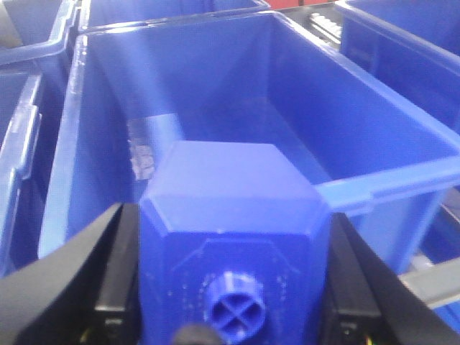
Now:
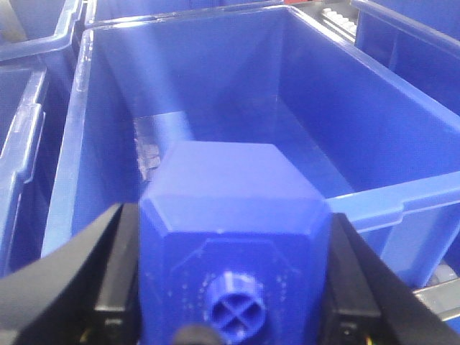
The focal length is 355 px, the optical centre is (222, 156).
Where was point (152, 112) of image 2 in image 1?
[144, 114]
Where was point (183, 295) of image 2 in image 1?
moved
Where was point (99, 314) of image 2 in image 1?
on the gripper
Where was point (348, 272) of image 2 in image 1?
on the gripper
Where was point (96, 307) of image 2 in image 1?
on the gripper
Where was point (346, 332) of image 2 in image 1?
on the gripper
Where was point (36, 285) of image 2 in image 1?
on the gripper
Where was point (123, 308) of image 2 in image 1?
on the gripper
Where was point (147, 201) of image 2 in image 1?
on the gripper
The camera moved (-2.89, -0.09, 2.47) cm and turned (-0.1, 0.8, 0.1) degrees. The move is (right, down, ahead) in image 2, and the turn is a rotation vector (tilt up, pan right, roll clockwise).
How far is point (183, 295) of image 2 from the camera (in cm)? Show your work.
In image 1: it moved, so can't triangulate
Depth ≈ 7.3 cm
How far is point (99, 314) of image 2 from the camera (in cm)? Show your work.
In image 1: it moves with the camera, so can't triangulate
Depth ≈ 7.5 cm
